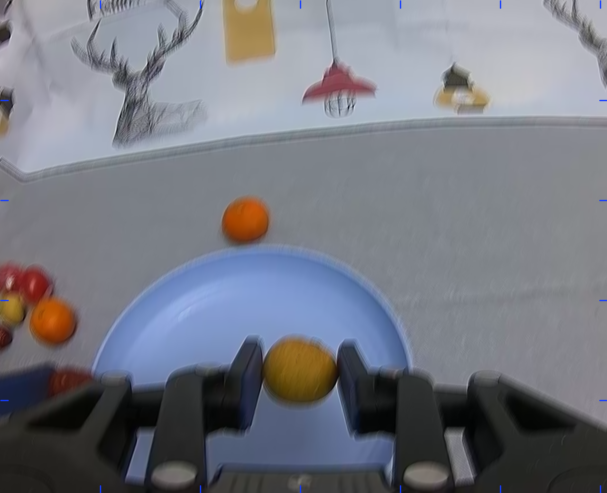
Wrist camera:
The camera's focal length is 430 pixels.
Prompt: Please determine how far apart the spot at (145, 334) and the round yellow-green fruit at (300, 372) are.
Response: 19 cm

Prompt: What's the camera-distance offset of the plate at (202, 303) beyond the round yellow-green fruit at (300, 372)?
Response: 17 cm

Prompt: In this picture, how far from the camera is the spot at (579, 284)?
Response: 27 cm

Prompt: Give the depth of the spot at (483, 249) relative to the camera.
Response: 30 cm

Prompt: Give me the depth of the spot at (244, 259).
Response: 30 cm

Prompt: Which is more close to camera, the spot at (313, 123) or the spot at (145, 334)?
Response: the spot at (145, 334)

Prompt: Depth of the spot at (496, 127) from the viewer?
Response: 39 cm

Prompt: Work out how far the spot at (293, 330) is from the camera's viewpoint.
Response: 27 cm

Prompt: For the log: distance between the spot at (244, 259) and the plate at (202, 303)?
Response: 4 cm

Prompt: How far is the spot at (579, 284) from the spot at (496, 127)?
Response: 20 cm

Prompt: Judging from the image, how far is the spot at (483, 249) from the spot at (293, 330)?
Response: 15 cm

